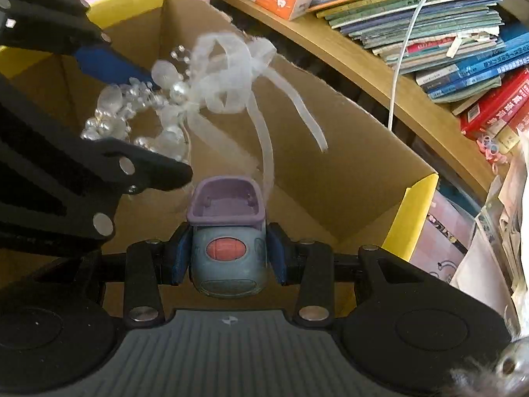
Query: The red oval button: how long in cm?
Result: 1.7 centimetres
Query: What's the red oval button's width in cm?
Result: 1.0 centimetres
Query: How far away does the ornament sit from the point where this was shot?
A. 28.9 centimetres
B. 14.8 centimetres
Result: B
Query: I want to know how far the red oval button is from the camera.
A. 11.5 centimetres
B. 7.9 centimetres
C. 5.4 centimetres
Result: A
